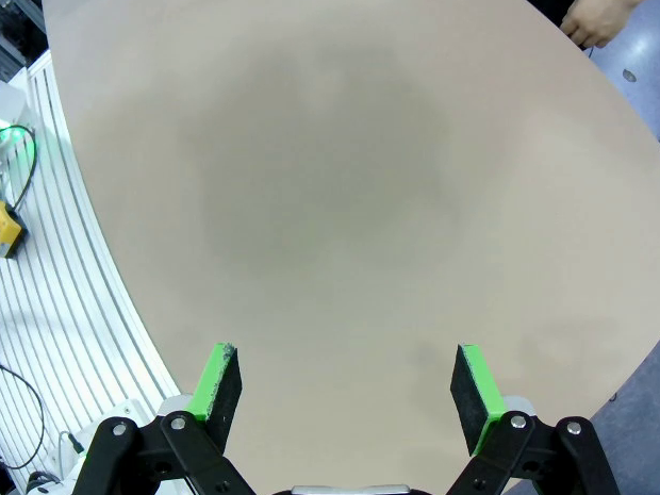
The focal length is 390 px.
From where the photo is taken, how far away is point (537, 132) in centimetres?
35.2

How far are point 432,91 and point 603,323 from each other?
29.5 cm

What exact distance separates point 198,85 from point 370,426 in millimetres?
402

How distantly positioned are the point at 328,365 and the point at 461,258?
153 mm

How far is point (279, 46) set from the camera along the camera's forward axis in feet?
1.316

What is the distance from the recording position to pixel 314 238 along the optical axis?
35.0 cm

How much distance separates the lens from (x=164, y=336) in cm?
34.4

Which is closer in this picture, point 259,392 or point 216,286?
point 259,392

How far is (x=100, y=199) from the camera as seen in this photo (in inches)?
15.10

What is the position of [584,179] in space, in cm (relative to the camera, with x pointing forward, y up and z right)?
(33.7, 7.2, 26.6)

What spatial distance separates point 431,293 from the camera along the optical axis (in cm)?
33.0

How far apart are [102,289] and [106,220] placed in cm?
19.6

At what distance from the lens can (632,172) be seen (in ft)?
1.091

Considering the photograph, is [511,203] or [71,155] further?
[71,155]

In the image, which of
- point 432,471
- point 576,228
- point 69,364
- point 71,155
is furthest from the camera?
point 71,155

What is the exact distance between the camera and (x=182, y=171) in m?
0.378

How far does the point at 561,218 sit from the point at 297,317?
273 millimetres

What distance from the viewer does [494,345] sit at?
315mm

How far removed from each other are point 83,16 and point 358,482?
0.766 metres

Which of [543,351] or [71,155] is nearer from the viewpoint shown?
[543,351]

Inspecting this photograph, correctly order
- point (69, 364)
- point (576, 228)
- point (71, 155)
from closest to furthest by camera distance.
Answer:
point (576, 228) → point (69, 364) → point (71, 155)

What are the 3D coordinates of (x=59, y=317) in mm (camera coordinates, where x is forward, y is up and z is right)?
(516, -114, -446)

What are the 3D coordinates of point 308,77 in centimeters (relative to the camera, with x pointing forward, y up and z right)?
(38.8, 18.4, -2.4)
